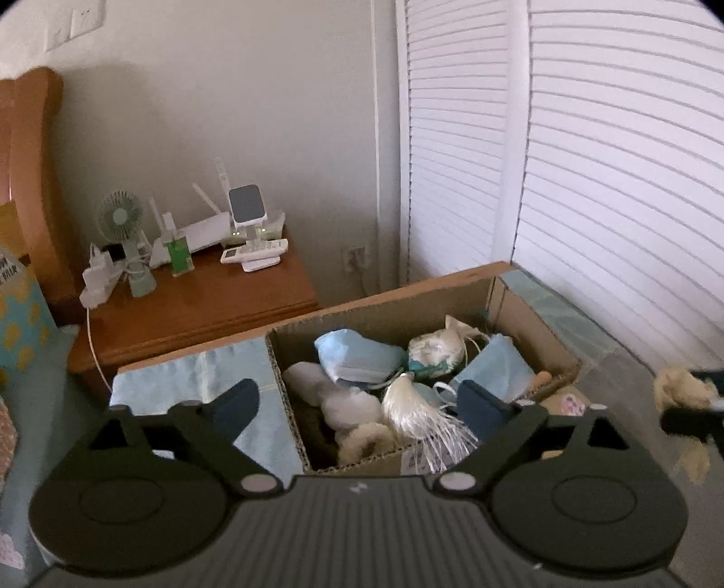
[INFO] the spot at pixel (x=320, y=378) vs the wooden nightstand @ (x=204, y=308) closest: spot at pixel (x=320, y=378)
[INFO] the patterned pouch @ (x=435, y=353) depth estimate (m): 0.263
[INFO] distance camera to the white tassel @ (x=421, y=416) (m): 0.204
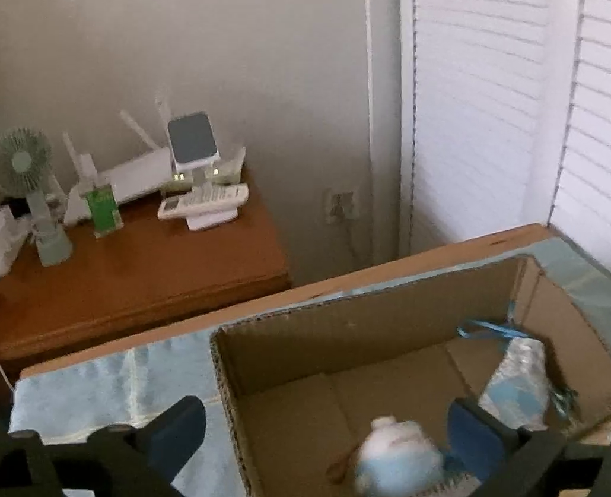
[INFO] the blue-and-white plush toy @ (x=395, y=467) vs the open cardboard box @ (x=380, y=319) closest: blue-and-white plush toy
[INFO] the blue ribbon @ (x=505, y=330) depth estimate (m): 0.301
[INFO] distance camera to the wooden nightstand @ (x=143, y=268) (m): 0.549
